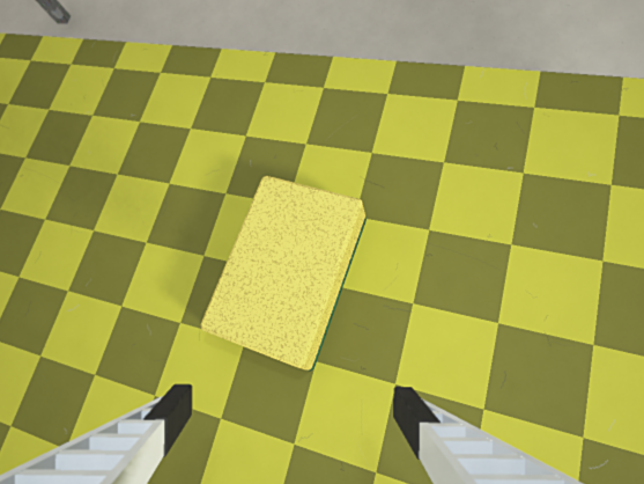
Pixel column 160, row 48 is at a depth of 0.382 metres.
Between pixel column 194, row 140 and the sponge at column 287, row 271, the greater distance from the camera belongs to pixel column 194, row 140.
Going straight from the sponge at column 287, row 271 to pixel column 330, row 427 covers 0.092 metres.
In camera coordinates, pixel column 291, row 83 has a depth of 0.343 metres.
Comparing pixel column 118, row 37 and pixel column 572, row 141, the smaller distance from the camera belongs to pixel column 572, row 141.
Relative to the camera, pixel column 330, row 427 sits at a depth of 0.258 metres.
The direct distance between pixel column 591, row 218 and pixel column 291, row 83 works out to 0.219 metres.
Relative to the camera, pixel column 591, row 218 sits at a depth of 0.270 metres.
